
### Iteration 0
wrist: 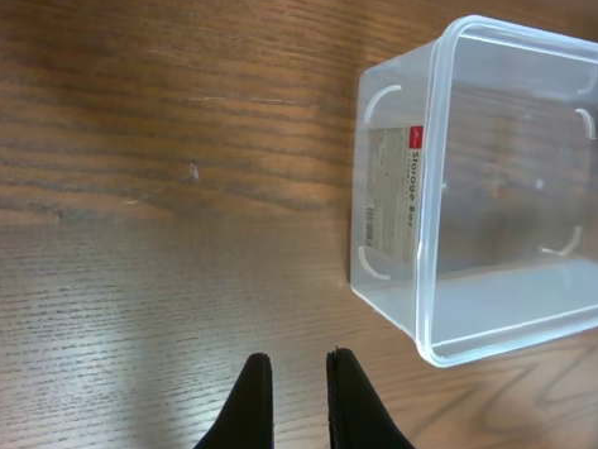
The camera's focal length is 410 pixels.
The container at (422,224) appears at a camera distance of 20.8 cm.
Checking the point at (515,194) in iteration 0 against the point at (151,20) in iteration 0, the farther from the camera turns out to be the point at (515,194) in iteration 0.
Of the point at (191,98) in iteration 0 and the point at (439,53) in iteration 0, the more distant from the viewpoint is the point at (191,98) in iteration 0.

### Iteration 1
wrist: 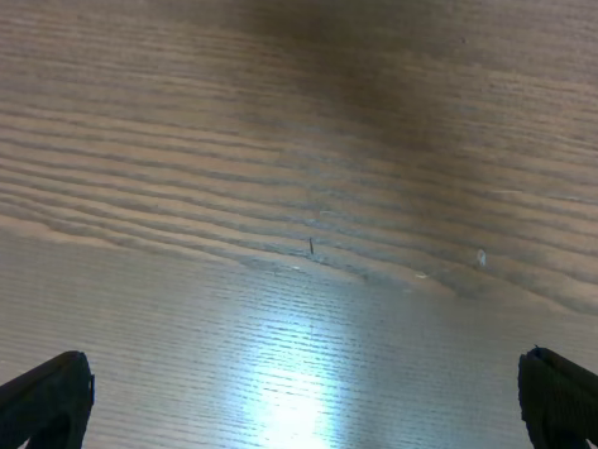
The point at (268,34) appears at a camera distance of 25.5 cm.
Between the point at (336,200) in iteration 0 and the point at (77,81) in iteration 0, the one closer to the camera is the point at (77,81) in iteration 0.

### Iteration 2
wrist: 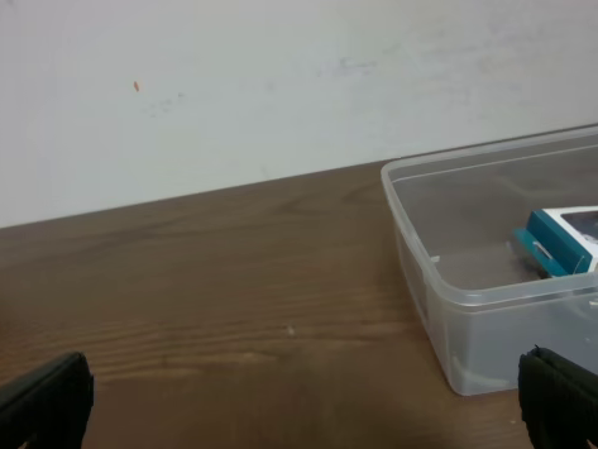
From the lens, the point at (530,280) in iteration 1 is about 25.5 cm away.
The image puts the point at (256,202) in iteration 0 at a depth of 26.9 cm.
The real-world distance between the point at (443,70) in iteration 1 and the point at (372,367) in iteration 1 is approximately 19.5 cm.
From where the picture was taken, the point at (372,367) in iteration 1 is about 26.8 cm away.
